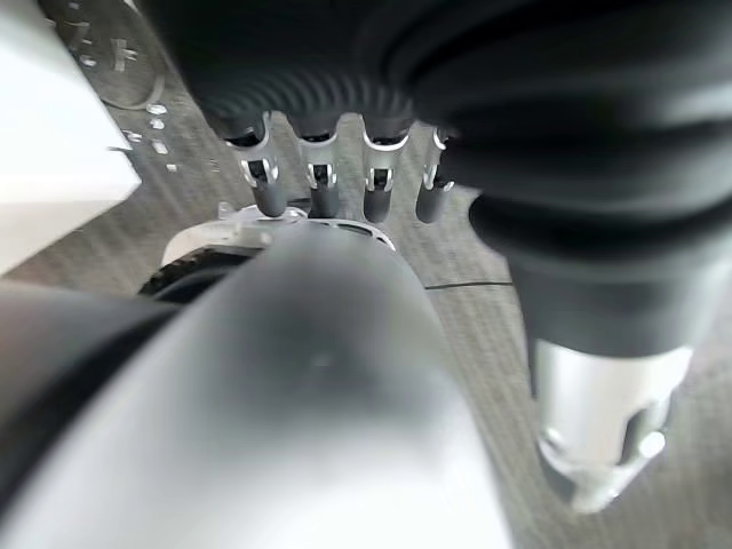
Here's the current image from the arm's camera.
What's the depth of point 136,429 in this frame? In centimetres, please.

6.2 centimetres

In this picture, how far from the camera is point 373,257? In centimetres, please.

16.4 centimetres

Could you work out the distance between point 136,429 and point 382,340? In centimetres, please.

6.2 centimetres

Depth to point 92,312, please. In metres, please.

0.088 metres

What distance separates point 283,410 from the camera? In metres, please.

0.073 metres

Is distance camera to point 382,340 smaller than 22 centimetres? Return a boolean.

True

